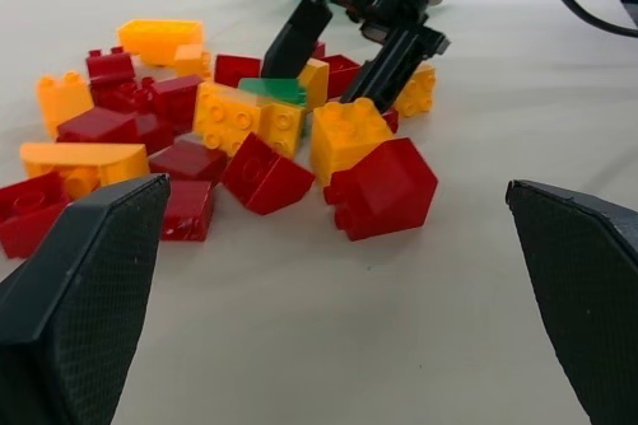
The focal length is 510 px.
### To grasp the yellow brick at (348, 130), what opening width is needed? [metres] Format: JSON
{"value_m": 0.042}

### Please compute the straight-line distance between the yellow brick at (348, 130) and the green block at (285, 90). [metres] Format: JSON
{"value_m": 0.067}

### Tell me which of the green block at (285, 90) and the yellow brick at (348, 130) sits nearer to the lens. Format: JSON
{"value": "yellow brick"}

